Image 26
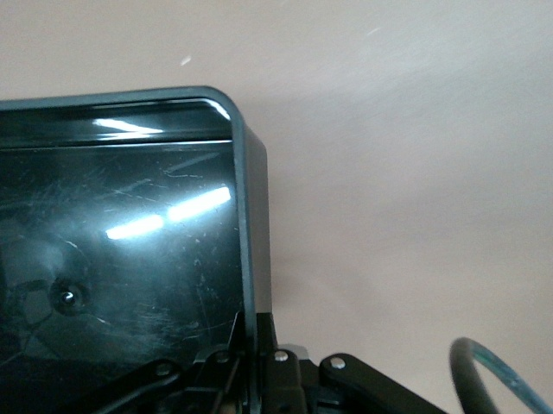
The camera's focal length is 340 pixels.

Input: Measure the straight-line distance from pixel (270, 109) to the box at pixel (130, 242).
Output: ~5.4 inches.
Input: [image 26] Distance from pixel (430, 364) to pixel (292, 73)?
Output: ~10.7 inches.
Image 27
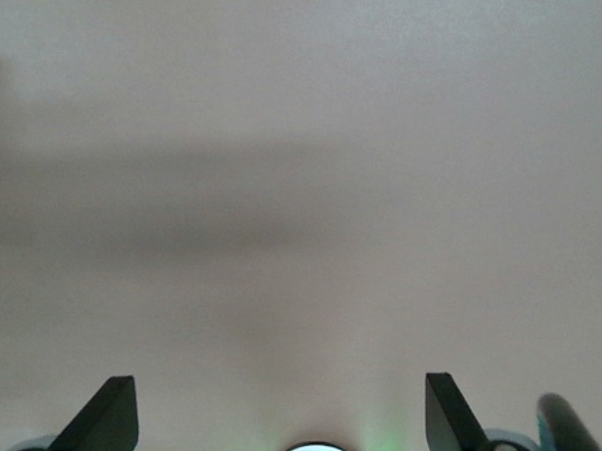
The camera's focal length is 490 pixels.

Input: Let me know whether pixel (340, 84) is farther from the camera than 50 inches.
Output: No.
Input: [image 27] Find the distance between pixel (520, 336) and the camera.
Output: ~26.2 inches.
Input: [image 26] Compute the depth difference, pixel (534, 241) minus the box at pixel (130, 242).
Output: ~2.2 inches.
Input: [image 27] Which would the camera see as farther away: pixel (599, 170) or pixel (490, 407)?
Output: Pixel (490, 407).
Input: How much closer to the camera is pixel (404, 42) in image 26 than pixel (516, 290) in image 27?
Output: 15.8 inches.
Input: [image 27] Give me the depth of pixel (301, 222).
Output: ~25.2 inches.
